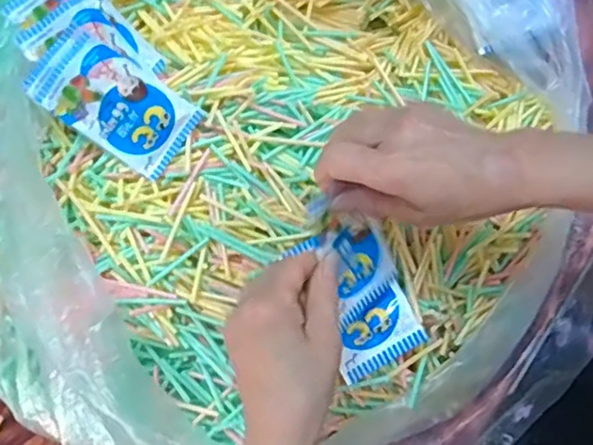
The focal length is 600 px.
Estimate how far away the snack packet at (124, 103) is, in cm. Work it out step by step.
Opposite edges: (46, 54), (182, 147)
Real size ≈ 12.4 cm
Size in pixels = √((182 - 46)² + (147 - 54)²) = 165 px
Depth = focal length × real size / size in pixels = 600 × 12.4 / 165 = 45.1 cm
